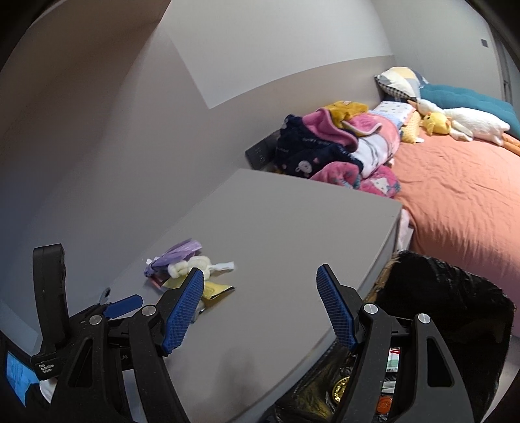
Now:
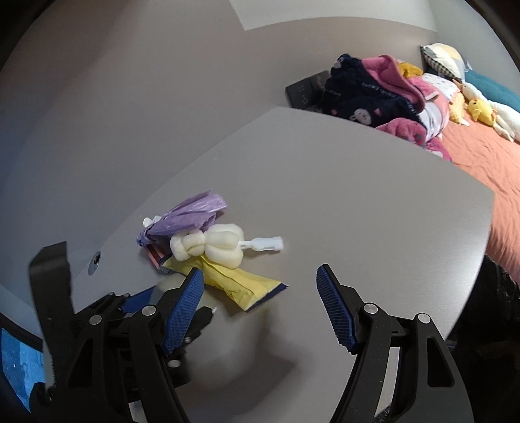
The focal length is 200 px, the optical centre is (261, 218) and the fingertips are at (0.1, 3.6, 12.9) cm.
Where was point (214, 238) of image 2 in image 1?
[193, 263]
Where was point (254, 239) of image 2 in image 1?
[217, 264]
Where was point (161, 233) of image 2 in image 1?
[161, 264]
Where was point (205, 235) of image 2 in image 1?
[188, 262]
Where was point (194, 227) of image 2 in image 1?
[181, 257]
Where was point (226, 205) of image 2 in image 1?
[201, 246]
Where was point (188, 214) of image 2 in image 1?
[178, 252]
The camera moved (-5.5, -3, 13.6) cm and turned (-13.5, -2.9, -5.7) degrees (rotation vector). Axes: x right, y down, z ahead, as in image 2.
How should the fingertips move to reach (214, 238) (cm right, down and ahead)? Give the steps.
In image 1: (193, 263)
Lens distortion: too large to triangulate
Depth by eye ≈ 18.0 cm
Right of the camera = (x - centre x) × depth / focal length = (214 - 261) × 18.0 / 200 = -4.2 cm
Down from the camera = (y - centre y) × depth / focal length = (238 - 218) × 18.0 / 200 = 1.8 cm
Offset = (right, down, depth) - fingertips = (-4.2, 1.8, 18.0) - (0.1, 3.6, 12.9) = (-4.3, -1.8, 5.1) cm
Between the fingers? no
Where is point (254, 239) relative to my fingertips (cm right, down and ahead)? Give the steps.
In image 1: (217, 264)
Lens distortion: too large to triangulate
Depth by eye ≈ 20.6 cm
Right of the camera = (x - centre x) × depth / focal length = (254 - 261) × 20.6 / 200 = -0.7 cm
Down from the camera = (y - centre y) × depth / focal length = (239 - 218) × 20.6 / 200 = 2.2 cm
Offset = (right, down, depth) - fingertips = (-0.7, 2.2, 20.6) - (0.1, 3.6, 12.9) = (-0.8, -1.4, 7.7) cm
Between the fingers? no
